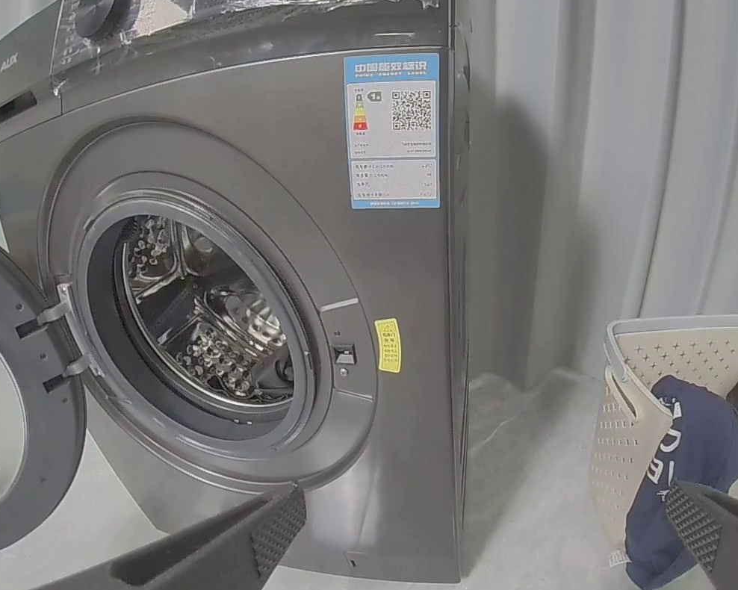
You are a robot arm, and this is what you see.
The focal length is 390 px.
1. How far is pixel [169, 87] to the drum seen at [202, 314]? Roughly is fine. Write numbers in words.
twenty-two inches
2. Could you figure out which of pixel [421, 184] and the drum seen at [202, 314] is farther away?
the drum seen at [202, 314]
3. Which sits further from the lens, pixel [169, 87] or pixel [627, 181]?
pixel [627, 181]
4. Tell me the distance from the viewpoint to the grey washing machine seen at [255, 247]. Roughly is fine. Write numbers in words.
fourteen inches
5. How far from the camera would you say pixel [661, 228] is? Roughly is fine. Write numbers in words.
twenty-nine inches
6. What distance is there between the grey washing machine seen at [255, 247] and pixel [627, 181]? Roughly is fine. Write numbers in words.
thirty inches
